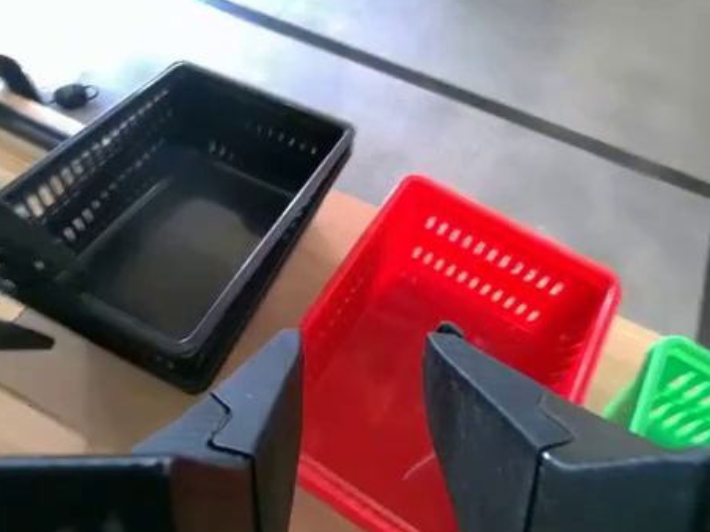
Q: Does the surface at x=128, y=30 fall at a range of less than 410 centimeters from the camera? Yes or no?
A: yes
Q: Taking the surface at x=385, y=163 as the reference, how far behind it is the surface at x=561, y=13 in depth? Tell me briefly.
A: Close to 54 centimeters.
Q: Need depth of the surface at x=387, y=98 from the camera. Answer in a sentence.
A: I'd say 178 centimeters.
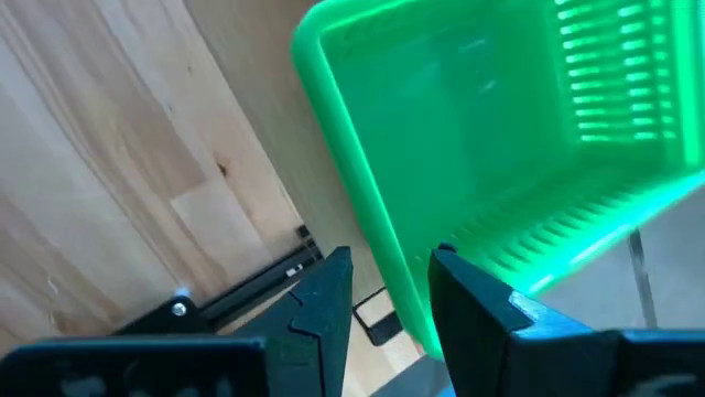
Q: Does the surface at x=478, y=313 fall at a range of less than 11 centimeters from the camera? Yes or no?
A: yes
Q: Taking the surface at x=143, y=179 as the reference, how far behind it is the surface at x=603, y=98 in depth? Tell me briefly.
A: Close to 5 centimeters.
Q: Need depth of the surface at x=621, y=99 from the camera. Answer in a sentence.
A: I'd say 32 centimeters.
